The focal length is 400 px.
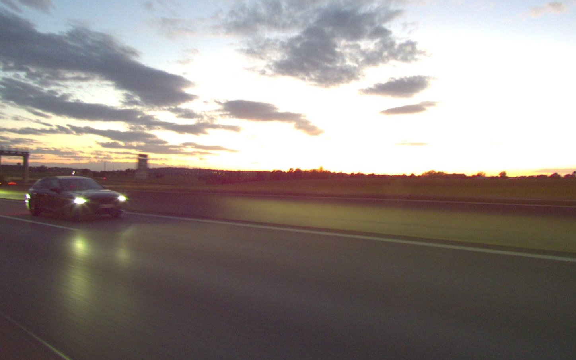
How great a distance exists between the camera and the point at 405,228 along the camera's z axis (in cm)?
953

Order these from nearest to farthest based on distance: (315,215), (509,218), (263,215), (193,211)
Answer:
(509,218) < (315,215) < (263,215) < (193,211)

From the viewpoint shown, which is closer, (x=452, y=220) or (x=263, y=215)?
(x=452, y=220)

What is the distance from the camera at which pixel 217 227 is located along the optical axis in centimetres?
1113

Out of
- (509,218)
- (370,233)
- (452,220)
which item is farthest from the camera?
(370,233)

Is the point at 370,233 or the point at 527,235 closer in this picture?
the point at 527,235

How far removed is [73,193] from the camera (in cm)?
1423

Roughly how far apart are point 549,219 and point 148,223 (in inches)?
395

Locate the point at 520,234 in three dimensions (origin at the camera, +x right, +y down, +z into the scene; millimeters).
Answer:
(4485, 1022, 8261)

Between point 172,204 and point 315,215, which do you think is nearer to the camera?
point 315,215

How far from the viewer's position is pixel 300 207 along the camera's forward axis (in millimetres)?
11381

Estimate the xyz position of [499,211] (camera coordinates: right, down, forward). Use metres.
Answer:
(4.25, 0.61, 8.55)

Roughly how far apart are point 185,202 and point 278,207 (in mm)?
4260

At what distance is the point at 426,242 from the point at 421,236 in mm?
510

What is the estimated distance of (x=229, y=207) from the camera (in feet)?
42.8

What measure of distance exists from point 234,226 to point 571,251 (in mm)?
7536

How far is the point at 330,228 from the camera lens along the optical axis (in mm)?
10531

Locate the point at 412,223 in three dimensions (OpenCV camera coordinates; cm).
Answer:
(284, 97, 953)

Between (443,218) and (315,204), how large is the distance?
10.8 feet

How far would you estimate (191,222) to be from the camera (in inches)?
484

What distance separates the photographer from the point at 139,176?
168 ft

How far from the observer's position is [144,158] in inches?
2039

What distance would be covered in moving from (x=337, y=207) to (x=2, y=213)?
14.0 metres
